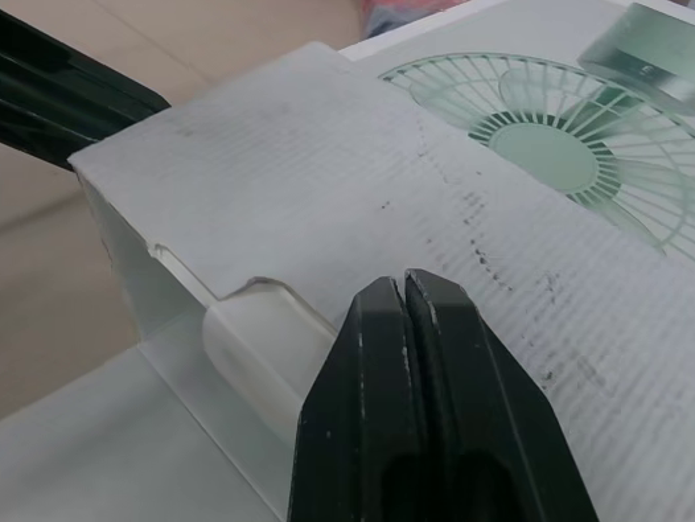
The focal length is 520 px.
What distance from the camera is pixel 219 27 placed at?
0.354 meters

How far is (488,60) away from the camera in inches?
6.81

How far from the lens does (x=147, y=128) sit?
13.4 cm

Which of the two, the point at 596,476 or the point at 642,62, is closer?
the point at 596,476

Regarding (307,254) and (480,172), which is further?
(480,172)

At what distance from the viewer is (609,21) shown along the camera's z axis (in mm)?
202

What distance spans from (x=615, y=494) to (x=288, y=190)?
89 mm

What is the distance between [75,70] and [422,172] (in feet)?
0.323

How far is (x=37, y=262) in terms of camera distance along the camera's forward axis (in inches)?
8.22

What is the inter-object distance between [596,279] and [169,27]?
0.334m

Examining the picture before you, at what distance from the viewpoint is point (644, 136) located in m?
0.149

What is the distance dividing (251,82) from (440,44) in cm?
7.1

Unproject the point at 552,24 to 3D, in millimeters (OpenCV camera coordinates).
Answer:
(80, -93, 196)

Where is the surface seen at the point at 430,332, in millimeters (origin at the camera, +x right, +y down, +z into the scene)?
(12, 10, 75)

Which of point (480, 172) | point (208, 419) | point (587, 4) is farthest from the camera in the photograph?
point (587, 4)

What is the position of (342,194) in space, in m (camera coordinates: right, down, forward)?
(-0.001, -0.016, 0.124)

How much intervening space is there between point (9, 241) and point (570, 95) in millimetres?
222

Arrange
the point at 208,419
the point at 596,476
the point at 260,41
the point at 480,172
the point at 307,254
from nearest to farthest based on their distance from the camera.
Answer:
the point at 596,476 < the point at 307,254 < the point at 480,172 < the point at 208,419 < the point at 260,41

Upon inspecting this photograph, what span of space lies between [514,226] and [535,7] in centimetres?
13.4

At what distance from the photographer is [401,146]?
13.8 cm

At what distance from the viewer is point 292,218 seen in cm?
11.8

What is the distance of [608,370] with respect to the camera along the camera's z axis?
0.321ft
